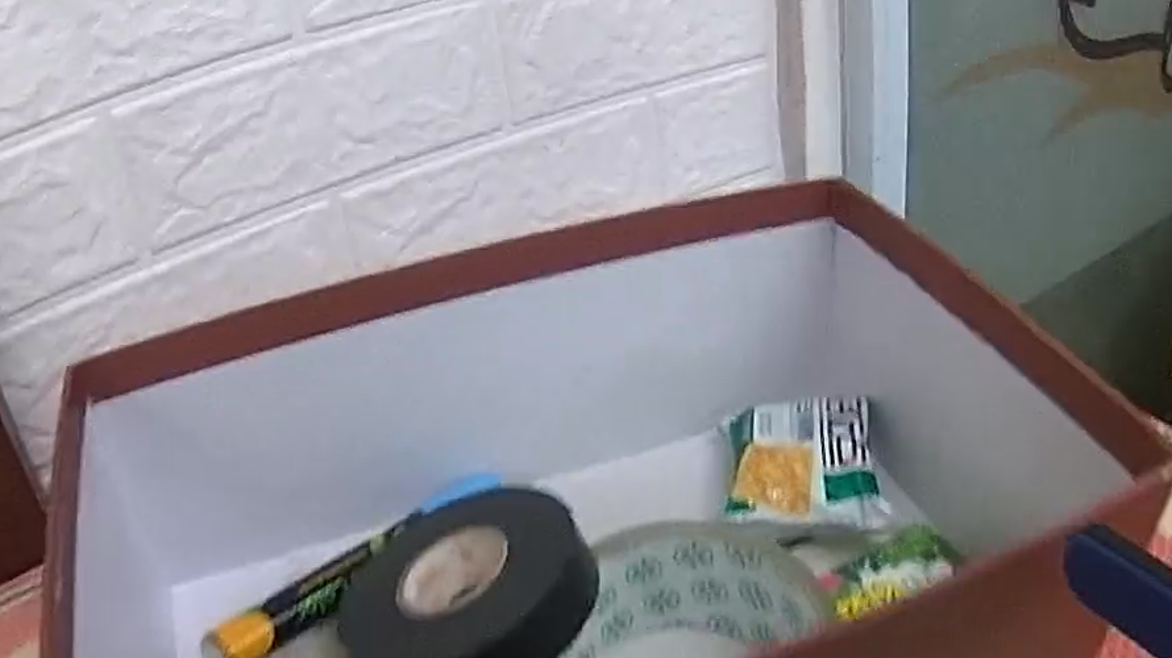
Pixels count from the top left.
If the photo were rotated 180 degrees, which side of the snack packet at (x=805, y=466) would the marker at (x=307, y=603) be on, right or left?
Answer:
right
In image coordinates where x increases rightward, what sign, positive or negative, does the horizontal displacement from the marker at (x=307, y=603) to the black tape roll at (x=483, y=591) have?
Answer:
positive
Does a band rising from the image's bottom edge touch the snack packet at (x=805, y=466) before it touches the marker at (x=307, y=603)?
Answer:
no
